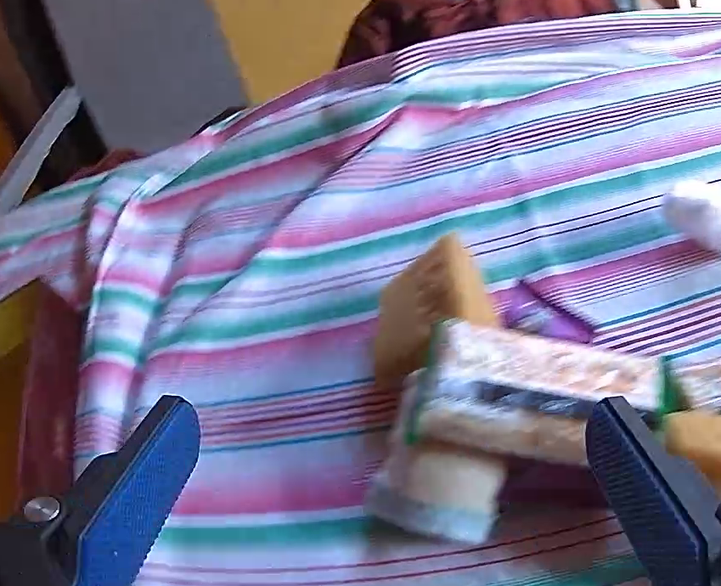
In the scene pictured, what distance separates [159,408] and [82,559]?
43mm

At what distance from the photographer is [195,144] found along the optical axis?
21.78 inches

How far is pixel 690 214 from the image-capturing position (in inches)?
9.40

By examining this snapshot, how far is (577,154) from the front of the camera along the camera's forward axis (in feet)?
1.090

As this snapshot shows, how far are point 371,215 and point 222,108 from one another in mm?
716

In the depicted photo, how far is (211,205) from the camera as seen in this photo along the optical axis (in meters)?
0.427

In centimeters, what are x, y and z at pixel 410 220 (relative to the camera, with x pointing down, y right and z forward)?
(-4.8, 3.3, 34.5)

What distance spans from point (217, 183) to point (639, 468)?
1.347ft

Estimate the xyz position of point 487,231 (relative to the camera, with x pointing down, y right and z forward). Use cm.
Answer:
(-3.8, 7.9, 31.9)

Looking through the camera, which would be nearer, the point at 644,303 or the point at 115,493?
the point at 115,493

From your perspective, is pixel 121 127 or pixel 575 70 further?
pixel 121 127

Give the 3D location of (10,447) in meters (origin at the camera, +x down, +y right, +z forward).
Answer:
(0.132, -0.286, 0.344)

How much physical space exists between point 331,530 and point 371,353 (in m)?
0.102

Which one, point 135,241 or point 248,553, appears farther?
point 135,241

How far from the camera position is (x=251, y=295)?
0.341 m

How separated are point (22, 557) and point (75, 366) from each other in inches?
13.35

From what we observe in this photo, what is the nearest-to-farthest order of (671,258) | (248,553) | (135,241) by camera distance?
(248,553)
(671,258)
(135,241)

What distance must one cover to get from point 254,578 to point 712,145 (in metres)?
0.392

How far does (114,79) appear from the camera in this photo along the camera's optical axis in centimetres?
91.6

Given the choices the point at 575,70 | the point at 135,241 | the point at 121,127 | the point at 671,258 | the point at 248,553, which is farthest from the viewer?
the point at 121,127

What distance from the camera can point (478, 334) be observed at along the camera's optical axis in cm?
20.9

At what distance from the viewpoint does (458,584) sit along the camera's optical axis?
0.668 ft

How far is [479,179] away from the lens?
346 mm
